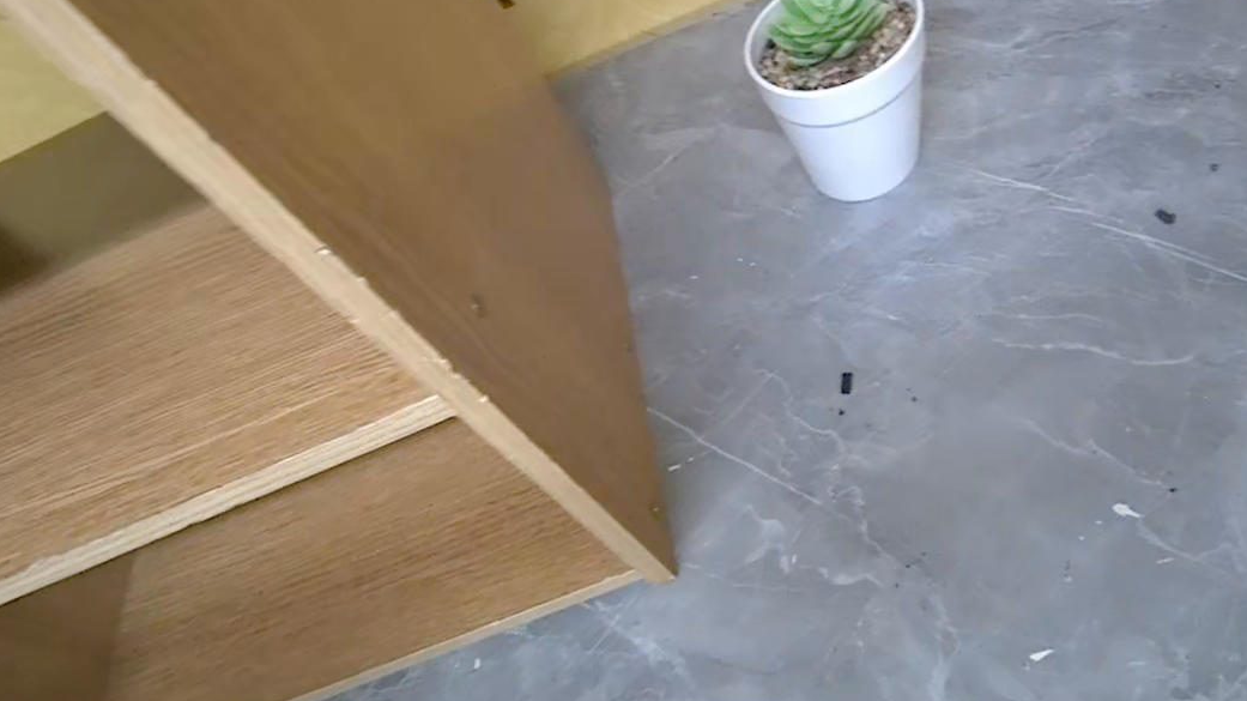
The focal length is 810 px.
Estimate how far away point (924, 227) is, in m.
0.442
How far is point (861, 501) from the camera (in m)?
0.372
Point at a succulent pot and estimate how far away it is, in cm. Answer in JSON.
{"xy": [852, 126], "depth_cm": 41.1}
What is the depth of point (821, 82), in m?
0.408
